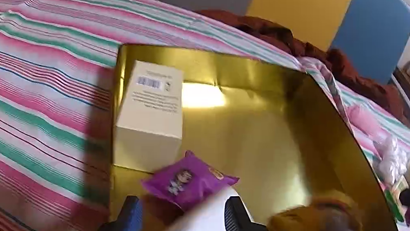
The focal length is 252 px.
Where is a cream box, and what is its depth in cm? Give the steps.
Location: (150, 111)
Opposite edges: (117, 114), (182, 120)
Apparent size = sqrt((182 - 117)^2 + (120 - 114)^2) = 65 px
Physical size ≈ 5.2 cm
Distance from the camera = focal length * physical size / apparent size = 252 * 5.2 / 65 = 20.2 cm
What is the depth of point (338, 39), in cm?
84.2
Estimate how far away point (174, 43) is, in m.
0.386
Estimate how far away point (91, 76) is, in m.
0.291
